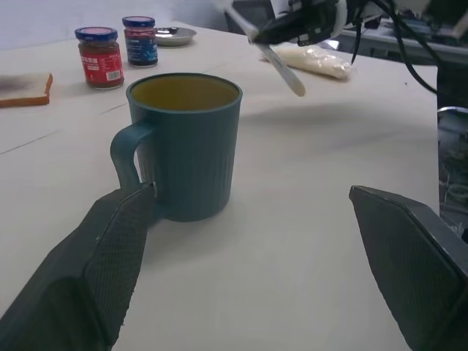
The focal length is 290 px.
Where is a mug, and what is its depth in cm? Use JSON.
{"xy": [183, 147], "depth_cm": 18.7}
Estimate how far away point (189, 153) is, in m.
0.191
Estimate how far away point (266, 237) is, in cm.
21.9
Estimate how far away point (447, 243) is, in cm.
6.2
